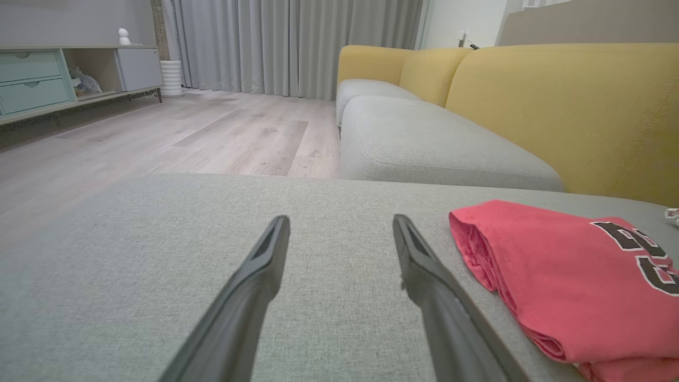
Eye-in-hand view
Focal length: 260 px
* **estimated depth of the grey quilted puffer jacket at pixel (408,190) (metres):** not in this picture
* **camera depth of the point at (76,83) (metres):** 1.73
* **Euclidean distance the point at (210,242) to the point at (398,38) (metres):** 3.76
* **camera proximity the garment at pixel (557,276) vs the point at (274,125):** garment at pixel (557,276)
